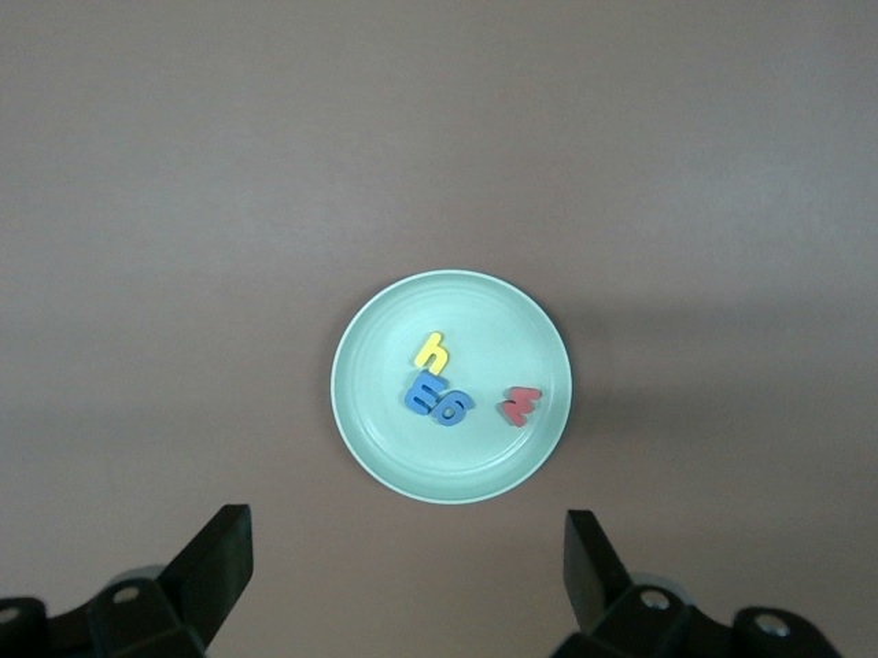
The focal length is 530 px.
Q: my fingertips and the green plate at column 386, row 454: how far apart (m)? Roughly is fine. Answer in a sentence.
A: The green plate at column 386, row 454 lies roughly 0.31 m from the fingertips.
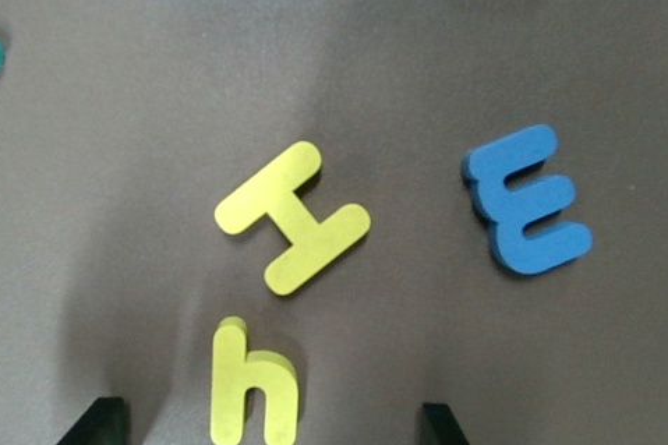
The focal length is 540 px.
Q: my fingertips and the blue e-shaped letter: how far apart (m)? Roughly is fine. Answer in a sentence.
A: The blue e-shaped letter lies roughly 0.10 m from the fingertips.
